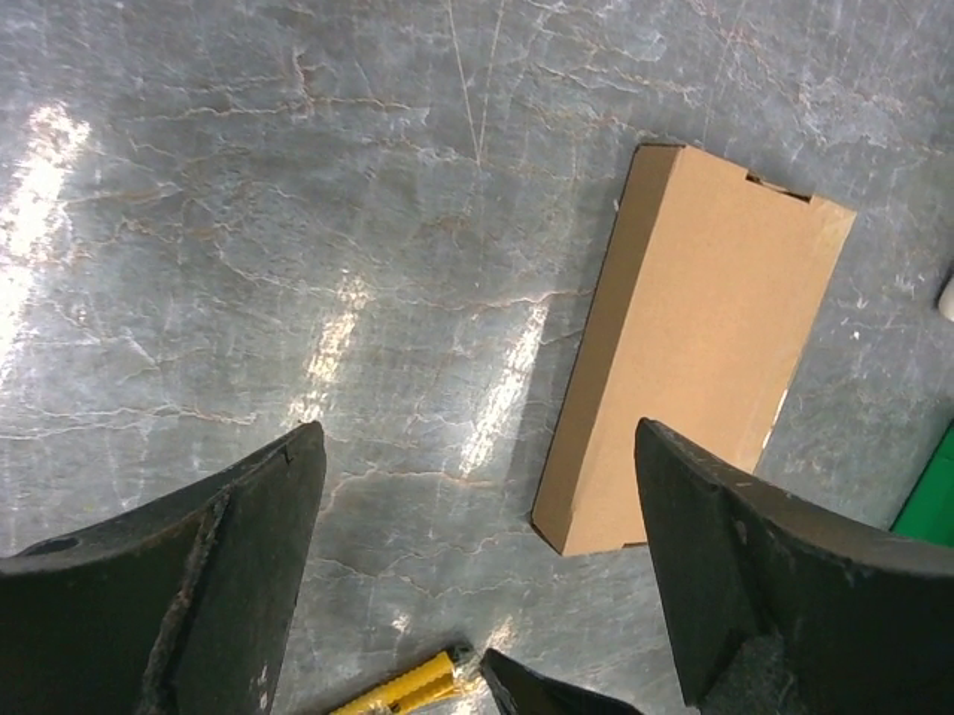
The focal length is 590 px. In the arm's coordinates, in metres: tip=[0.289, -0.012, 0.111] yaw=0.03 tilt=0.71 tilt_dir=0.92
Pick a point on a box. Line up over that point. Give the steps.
Box: pixel (713, 279)
Where the gripper would land: (357, 332)
Offset right in the image ≈ 0.162 m
Offset up in the image ≈ 0.012 m
Image right, in the arm's axes = (cos(yaw), sin(yaw)) = (cos(0.03), sin(0.03)) = (1.000, 0.030)
Image up, in the arm's axes = (-sin(yaw), cos(yaw)) = (-0.030, 1.000)
Move = offset right × image right + offset up × image up = 0.162 × (1.000, 0.030) + 0.012 × (-0.030, 1.000) = (0.162, 0.017) m
Target = tip + move = (0.289, -0.012) + (0.162, 0.017) = (0.451, 0.005) m
Distance to move = √(0.162² + 0.017²) = 0.163 m
Lined up already (within 0.02 m)? 0.163 ≥ 0.02, so no
